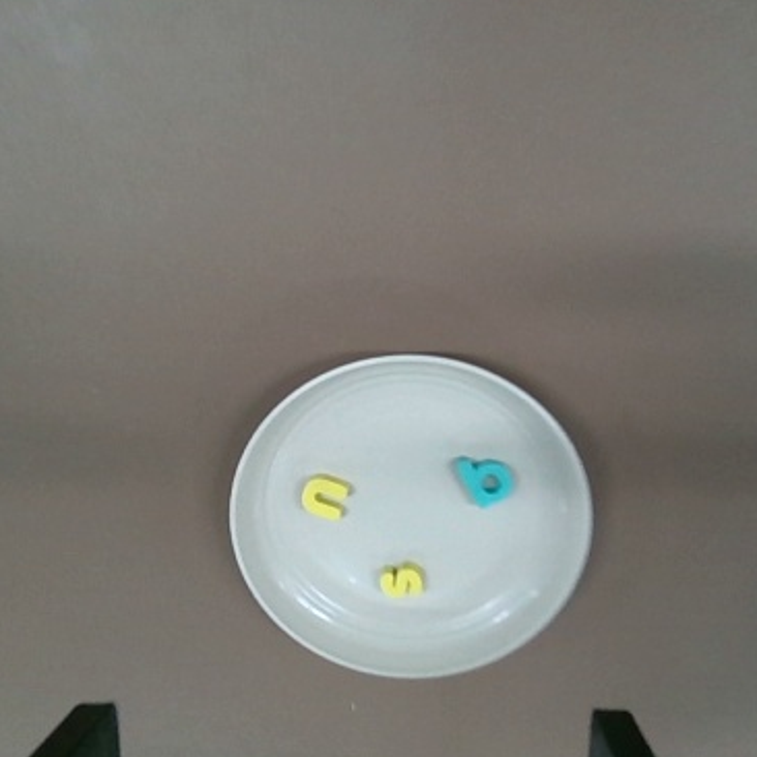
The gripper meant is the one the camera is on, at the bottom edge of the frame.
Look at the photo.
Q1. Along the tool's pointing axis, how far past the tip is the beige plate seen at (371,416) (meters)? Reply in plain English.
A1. Along the gripper's pointing direction, the beige plate seen at (371,416) lies ahead of the fingertips by 0.285 meters.

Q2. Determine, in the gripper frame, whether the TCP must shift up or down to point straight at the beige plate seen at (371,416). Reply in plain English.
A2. In the end effector's frame, the vertical direction toward the beige plate seen at (371,416) is up.

